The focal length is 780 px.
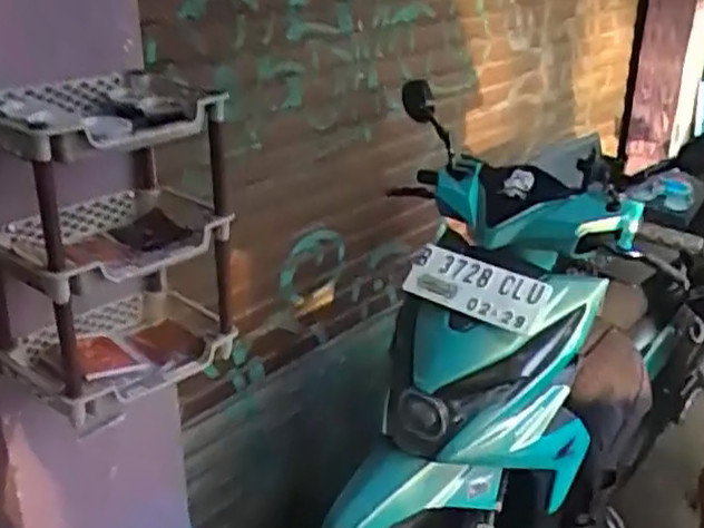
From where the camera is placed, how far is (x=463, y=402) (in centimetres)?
127.9

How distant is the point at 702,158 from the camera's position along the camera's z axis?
1.126 meters

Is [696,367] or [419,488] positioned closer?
[419,488]

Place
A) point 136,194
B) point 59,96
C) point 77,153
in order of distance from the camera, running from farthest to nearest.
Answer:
point 136,194
point 59,96
point 77,153

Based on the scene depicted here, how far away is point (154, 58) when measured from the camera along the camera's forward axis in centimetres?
108.2

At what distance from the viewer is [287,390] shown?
157.6 centimetres

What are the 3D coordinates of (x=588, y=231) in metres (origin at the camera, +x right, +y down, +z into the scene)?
(0.375, -0.052, 1.232)

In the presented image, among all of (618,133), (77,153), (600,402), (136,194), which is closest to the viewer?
(77,153)

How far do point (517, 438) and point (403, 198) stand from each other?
0.480m

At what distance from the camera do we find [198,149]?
88.4cm

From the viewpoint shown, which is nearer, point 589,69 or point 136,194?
point 136,194

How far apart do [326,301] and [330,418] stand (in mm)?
233

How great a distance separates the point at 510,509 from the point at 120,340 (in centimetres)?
82.5

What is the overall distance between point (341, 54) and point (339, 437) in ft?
2.393

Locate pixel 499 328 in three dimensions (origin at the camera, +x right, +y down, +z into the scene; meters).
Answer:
(0.241, 0.104, 1.270)

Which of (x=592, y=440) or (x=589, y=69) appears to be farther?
(x=589, y=69)

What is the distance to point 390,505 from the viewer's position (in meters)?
1.293

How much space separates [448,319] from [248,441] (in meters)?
0.532

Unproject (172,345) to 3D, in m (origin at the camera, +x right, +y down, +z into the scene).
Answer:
(-0.233, 0.106, 1.016)

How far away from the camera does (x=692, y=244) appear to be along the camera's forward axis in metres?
1.205

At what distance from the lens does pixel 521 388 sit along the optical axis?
1278 mm

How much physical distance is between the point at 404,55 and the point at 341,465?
811 millimetres

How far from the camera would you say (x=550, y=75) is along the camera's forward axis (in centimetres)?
171.4
